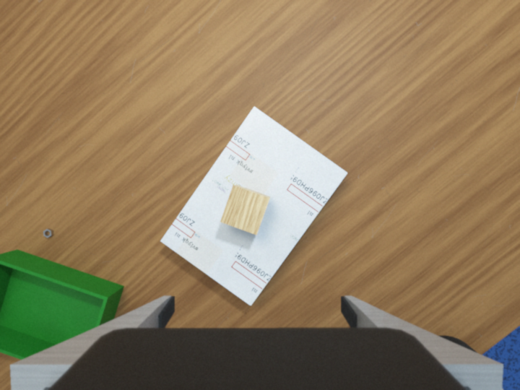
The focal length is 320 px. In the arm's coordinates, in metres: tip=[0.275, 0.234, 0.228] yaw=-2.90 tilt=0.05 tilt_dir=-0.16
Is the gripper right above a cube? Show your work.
Cube: at (245, 209)
Spot straight below the gripper: (267, 224)
Gap right in the image ~ -0.022 m
Gap up in the image ~ 0.021 m
Image right, in the arm's axes = (cos(yaw), sin(yaw)) = (cos(-2.90), sin(-2.90)) = (-0.971, -0.239)
Image up, in the arm's axes = (-sin(yaw), cos(yaw)) = (0.239, -0.971)
Move = gap right * image right + gap up * image up = -0.022 * (-0.971, -0.239) + 0.021 * (0.239, -0.971) = (0.026, -0.015) m
Target = tip + move = (0.275, 0.234) + (0.026, -0.015) = (0.301, 0.219) m
Length of the move = sqrt(0.026**2 + (-0.015)**2) = 0.030 m
Lined up (within 0.02 m)? 0.030 >= 0.02, so no
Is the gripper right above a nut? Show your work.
Nut: at (47, 235)
Spot straight below the gripper: (267, 224)
Gap right in the image ~ -0.272 m
Gap up in the image ~ -0.018 m
Image right, in the arm's axes = (cos(yaw), sin(yaw)) = (cos(-2.90), sin(-2.90)) = (-0.971, -0.239)
Image up, in the arm's axes = (-sin(yaw), cos(yaw)) = (0.239, -0.971)
Move = gap right * image right + gap up * image up = -0.272 * (-0.971, -0.239) + (-0.018) * (0.239, -0.971) = (0.260, 0.082) m
Target = tip + move = (0.275, 0.234) + (0.260, 0.082) = (0.535, 0.316) m
Length of the move = sqrt(0.260**2 + 0.082**2) = 0.273 m
Lined up (within 0.02 m)? 0.273 >= 0.02, so no
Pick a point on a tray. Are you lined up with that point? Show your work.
Tray: at (48, 303)
Spot straight below the gripper: (267, 224)
Gap right in the image ~ -0.272 m
Gap up in the image ~ -0.105 m
Image right, in the arm's axes = (cos(yaw), sin(yaw)) = (cos(-2.90), sin(-2.90)) = (-0.971, -0.239)
Image up, in the arm's axes = (-sin(yaw), cos(yaw)) = (0.239, -0.971)
Move = gap right * image right + gap up * image up = -0.272 * (-0.971, -0.239) + (-0.105) * (0.239, -0.971) = (0.239, 0.167) m
Target = tip + move = (0.275, 0.234) + (0.239, 0.167) = (0.514, 0.401) m
Length of the move = sqrt(0.239**2 + 0.167**2) = 0.292 m
Lined up (within 0.02 m)? 0.292 >= 0.02, so no
